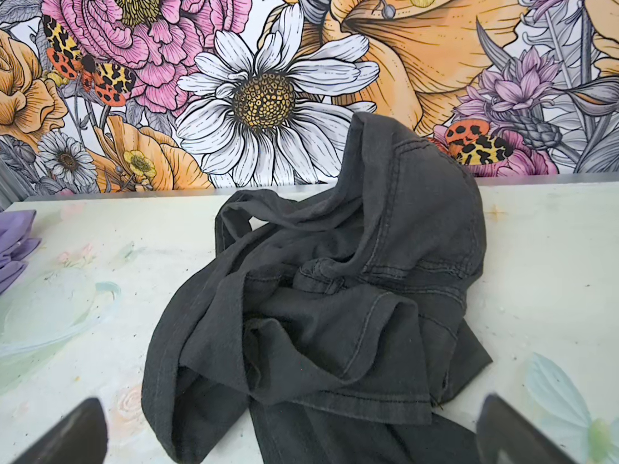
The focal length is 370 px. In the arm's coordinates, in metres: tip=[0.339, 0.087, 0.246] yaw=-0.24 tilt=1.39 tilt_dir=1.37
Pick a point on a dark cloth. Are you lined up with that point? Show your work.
Dark cloth: pixel (344, 313)
Spot straight below the gripper: below the picture
Offset right in the picture ≈ 0.011 m
Offset up in the picture ≈ 0.147 m
Picture right, in the arm's axes = (cos(yaw), sin(yaw)) = (cos(-0.24), sin(-0.24)) = (0.971, -0.238)
Picture up, in the arm's axes = (-sin(yaw), cos(yaw)) = (0.238, 0.971)
Move = offset right × picture right + offset up × picture up = 0.011 × (0.971, -0.238) + 0.147 × (0.238, 0.971) = (0.046, 0.140) m
Goal = tip + move = (0.339, 0.087) + (0.046, 0.140) = (0.385, 0.227) m
Distance to move = √(0.046² + 0.140²) = 0.147 m
Lined up (within 0.02 m)? 0.147 ≥ 0.02, so no
